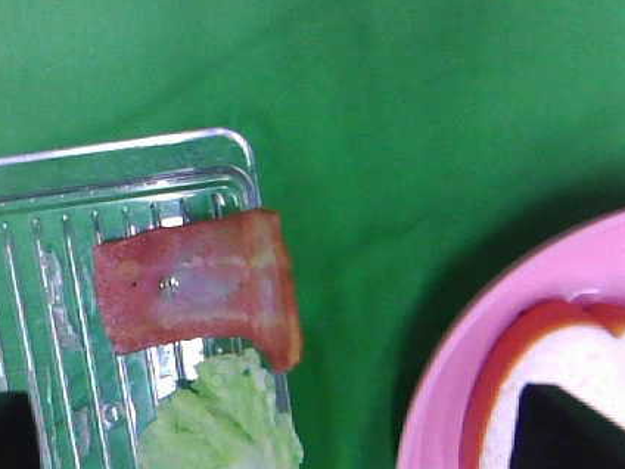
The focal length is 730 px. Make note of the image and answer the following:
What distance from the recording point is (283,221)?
0.263 metres

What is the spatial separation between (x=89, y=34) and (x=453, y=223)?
146 millimetres

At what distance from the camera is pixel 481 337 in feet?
0.845

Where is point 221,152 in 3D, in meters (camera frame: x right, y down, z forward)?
(-0.032, -0.029, 0.259)

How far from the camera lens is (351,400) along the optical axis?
0.887 ft

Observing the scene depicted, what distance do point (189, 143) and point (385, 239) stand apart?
0.079 metres

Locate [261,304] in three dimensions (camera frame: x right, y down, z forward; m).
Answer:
(-0.014, 0.020, 0.206)

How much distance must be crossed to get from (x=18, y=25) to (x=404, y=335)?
0.176 metres

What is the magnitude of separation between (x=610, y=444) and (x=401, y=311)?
170mm

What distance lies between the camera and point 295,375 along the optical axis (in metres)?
0.269

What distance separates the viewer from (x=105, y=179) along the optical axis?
25.9cm

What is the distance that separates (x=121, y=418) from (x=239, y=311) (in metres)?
0.064

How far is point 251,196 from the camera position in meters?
0.255

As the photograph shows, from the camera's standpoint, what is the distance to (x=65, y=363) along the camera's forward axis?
26.5cm

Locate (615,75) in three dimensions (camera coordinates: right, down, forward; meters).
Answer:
(0.105, -0.055, 0.263)

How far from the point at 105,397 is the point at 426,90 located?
0.531 ft

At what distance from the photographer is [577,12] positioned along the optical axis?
26.1 cm

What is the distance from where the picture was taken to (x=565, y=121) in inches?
10.40
